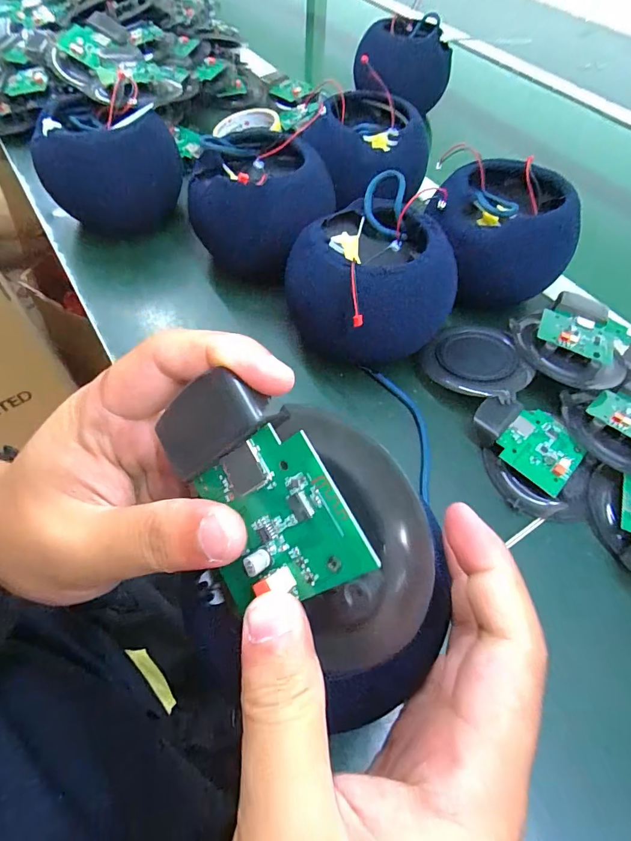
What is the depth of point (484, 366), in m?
0.340
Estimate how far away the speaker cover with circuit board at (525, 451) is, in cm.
30.8
